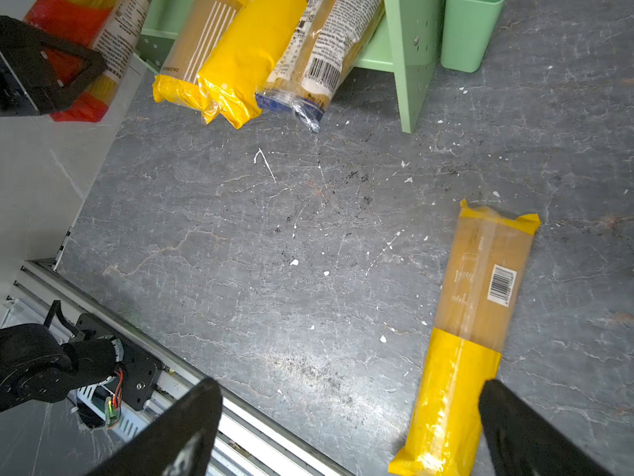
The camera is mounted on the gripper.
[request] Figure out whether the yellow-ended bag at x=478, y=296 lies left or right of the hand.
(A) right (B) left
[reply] A
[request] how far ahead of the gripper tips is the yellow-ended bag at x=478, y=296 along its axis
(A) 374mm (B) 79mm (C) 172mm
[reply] C
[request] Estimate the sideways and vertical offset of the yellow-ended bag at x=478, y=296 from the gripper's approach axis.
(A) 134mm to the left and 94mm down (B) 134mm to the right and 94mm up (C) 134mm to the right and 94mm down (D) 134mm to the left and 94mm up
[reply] C
